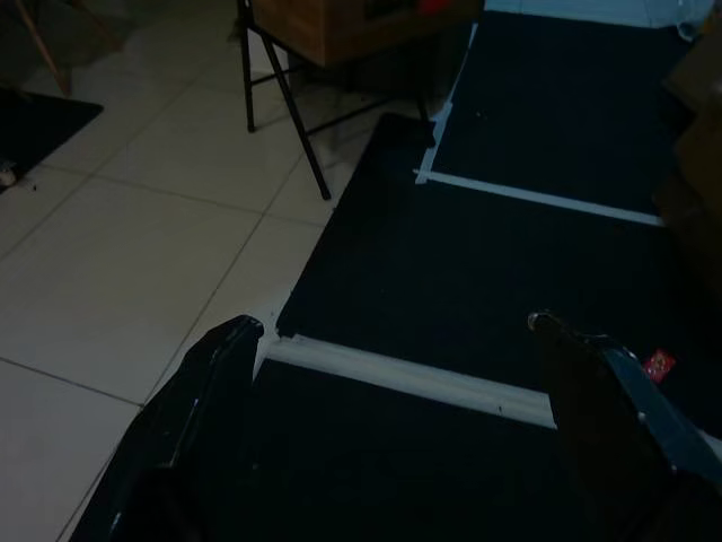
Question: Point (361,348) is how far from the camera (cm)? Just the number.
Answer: 94.5

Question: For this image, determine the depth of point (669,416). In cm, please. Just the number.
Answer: 7.0

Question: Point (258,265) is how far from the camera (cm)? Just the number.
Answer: 110.8

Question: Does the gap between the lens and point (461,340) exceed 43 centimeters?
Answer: Yes

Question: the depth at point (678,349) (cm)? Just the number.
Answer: 94.9

